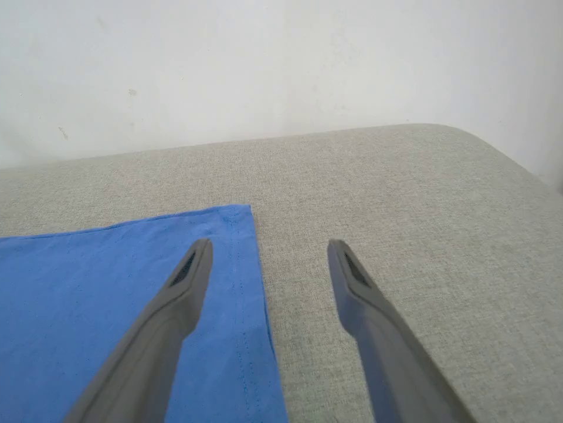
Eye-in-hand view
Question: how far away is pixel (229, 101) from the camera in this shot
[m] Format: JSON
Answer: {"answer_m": 0.448}

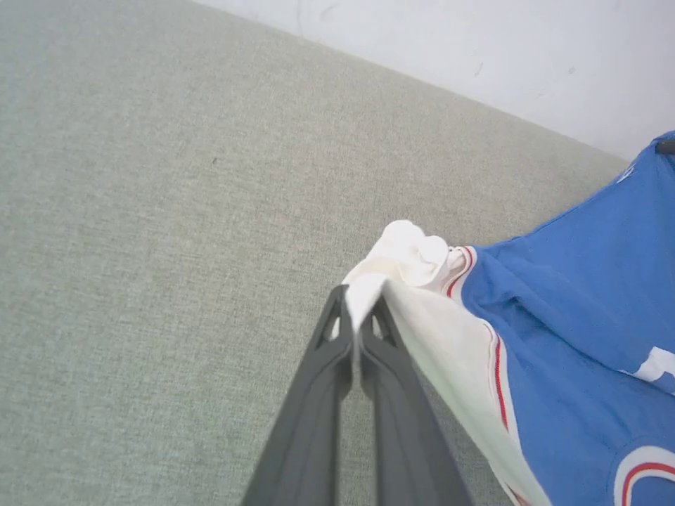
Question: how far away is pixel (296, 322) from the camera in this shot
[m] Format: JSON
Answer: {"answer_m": 0.198}

